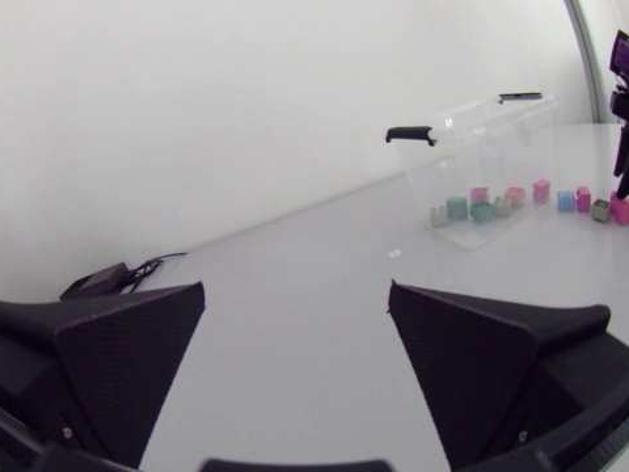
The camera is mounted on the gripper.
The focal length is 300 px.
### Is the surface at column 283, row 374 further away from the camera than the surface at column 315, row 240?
nope

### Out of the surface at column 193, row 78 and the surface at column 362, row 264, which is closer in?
the surface at column 362, row 264

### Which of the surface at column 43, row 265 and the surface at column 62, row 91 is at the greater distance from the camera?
the surface at column 43, row 265

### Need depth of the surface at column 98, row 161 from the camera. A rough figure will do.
67 centimeters

